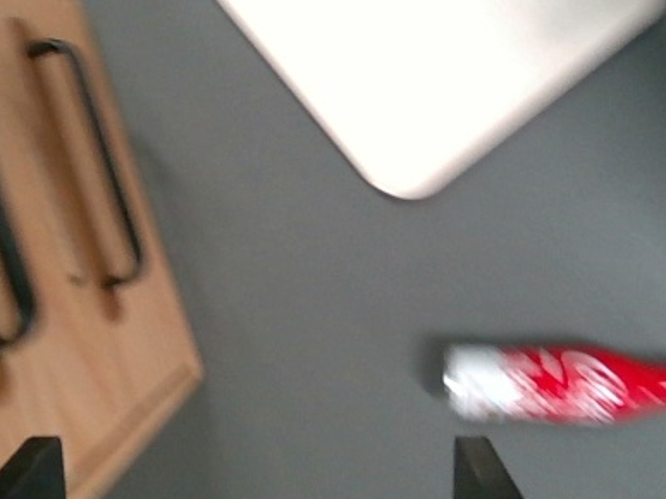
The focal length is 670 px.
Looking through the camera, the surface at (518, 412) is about 51cm away.
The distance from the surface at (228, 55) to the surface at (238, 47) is 1cm.
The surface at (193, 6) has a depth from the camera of 53cm.
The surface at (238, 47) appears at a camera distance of 53cm.
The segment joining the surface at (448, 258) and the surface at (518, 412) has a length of 13cm.
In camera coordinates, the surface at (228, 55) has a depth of 53cm.
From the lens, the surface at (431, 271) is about 55cm away.
